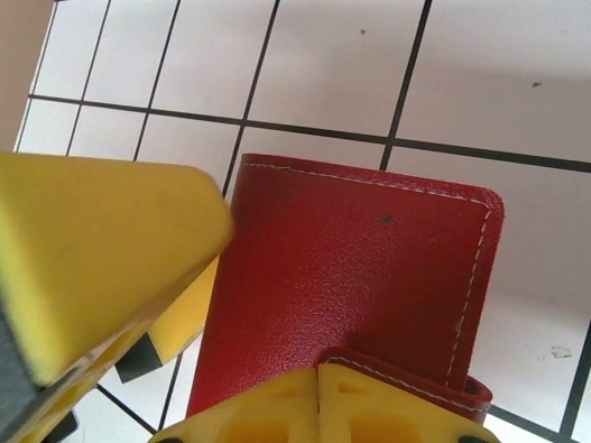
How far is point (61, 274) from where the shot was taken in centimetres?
6.2

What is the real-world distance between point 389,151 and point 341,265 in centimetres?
12.4

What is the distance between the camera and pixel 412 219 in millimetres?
95

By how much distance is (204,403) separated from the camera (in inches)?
4.58

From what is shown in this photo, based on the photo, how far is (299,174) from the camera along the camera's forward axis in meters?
0.108

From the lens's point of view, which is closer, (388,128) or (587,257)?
(587,257)

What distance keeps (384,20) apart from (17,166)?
0.675 feet

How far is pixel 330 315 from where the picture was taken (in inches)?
4.03

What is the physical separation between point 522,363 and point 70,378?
0.160 metres

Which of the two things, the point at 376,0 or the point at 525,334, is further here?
the point at 376,0

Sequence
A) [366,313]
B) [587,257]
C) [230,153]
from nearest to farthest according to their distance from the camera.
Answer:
[366,313], [587,257], [230,153]

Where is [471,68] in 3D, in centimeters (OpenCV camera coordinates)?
(7.9, -6.8, 19.5)

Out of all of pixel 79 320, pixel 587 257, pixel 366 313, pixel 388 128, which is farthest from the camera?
pixel 388 128

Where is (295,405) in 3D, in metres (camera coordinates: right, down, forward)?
(0.000, 0.030, 0.073)

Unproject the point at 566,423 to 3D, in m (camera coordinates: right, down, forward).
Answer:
(0.098, 0.073, 0.154)

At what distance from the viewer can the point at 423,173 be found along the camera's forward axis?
0.201 metres

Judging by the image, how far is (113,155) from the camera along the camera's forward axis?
34.9cm

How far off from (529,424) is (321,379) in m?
0.124

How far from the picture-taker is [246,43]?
0.282m

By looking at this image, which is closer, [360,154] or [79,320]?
[79,320]

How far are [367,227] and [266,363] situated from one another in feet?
0.137

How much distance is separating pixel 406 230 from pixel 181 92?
10.13 inches

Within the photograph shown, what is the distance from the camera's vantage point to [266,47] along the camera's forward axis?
0.896ft
